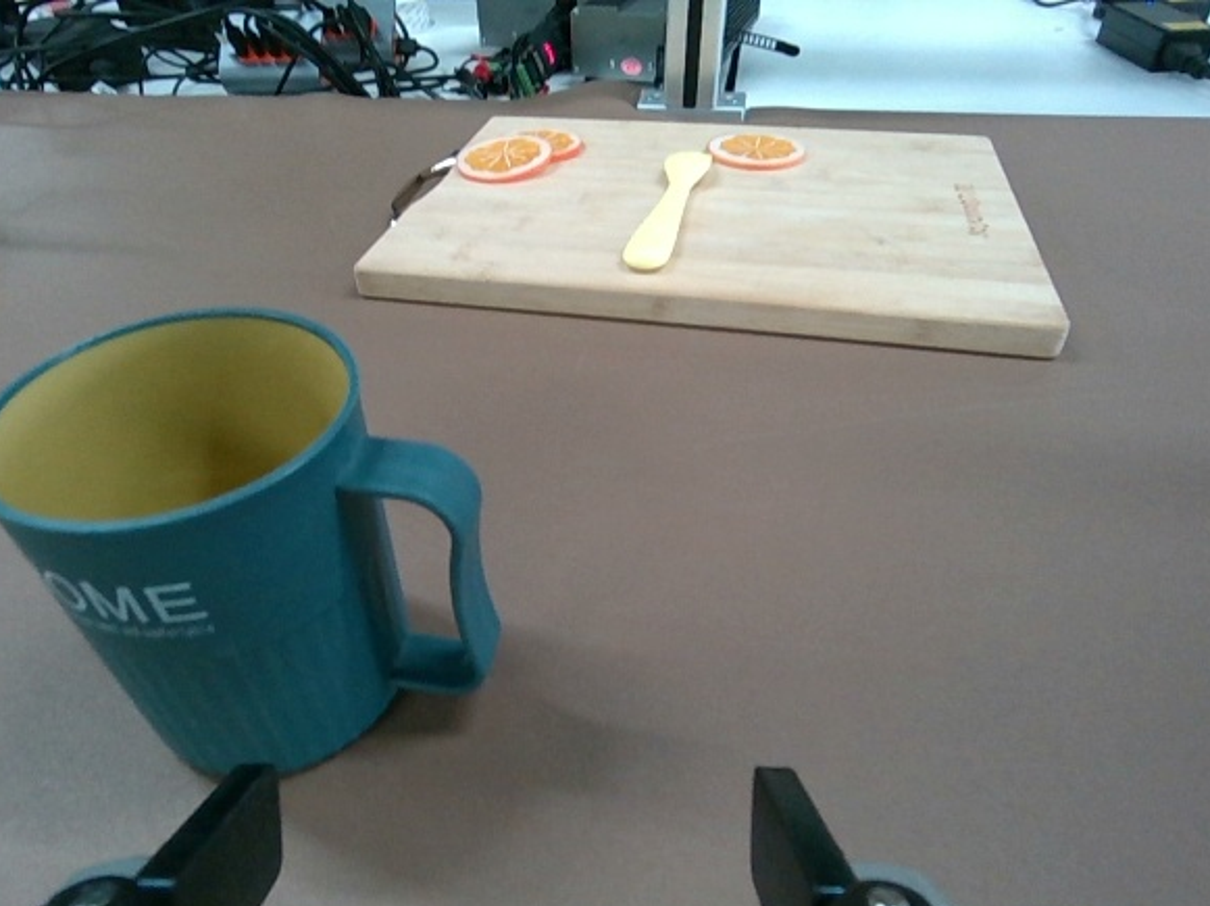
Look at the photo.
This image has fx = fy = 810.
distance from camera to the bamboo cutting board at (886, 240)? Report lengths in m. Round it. roughly 0.40 meters
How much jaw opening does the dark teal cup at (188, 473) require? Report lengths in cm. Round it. roughly 8 centimeters
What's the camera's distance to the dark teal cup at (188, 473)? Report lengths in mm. roughly 229 millimeters
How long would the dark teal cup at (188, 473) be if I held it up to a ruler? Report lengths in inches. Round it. roughly 5 inches
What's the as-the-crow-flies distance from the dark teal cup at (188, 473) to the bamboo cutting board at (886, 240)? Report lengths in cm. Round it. roughly 34 centimeters
